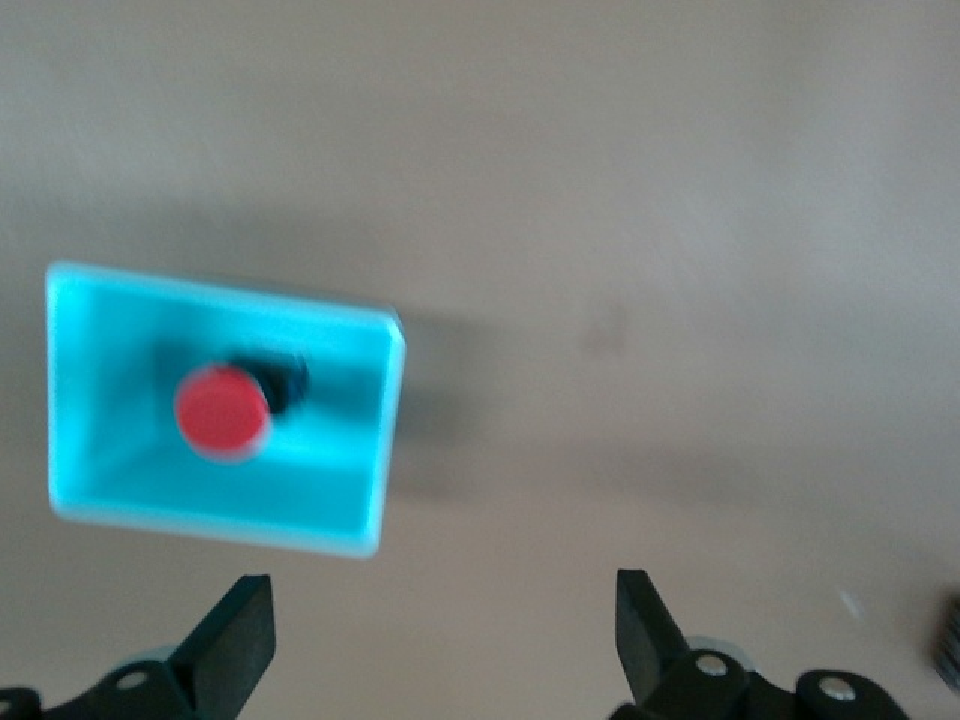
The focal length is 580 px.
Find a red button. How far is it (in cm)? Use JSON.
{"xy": [221, 408], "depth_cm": 23.7}
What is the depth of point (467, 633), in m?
0.360
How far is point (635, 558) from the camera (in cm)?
35.3
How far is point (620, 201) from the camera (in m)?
0.304
